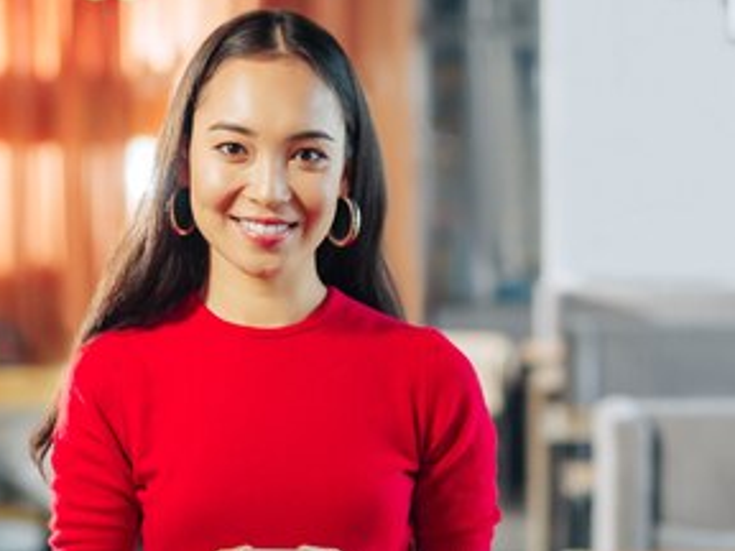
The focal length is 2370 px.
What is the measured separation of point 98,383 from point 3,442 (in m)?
6.30

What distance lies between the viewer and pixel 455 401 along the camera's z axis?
90.8 inches

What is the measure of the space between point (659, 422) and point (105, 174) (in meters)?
7.34

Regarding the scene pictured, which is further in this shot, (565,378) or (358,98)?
(565,378)

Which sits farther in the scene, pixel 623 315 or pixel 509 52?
pixel 509 52

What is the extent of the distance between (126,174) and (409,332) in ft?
36.8

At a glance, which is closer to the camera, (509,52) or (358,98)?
(358,98)

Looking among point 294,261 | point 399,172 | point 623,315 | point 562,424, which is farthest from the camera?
point 399,172

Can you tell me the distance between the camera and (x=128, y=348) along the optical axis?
7.57 feet

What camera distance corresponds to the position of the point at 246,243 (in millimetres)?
2260

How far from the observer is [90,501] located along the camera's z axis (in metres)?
2.28

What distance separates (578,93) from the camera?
12758 mm

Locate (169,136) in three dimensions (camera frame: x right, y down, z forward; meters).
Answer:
(-0.20, -0.14, 2.36)

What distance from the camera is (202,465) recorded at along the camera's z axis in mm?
2259

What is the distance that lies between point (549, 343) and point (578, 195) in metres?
1.84

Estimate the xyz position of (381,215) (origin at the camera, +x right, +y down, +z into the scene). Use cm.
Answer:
(1, -6, 241)

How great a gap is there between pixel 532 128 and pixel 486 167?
0.35 m

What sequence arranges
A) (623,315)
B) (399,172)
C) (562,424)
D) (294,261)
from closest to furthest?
1. (294,261)
2. (562,424)
3. (623,315)
4. (399,172)

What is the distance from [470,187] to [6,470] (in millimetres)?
5378

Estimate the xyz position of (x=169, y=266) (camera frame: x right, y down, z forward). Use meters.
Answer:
(-0.19, -0.01, 2.36)

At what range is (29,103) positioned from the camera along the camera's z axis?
13262 millimetres

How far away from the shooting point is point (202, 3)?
43.7 feet

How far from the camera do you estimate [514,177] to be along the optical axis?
44.0ft
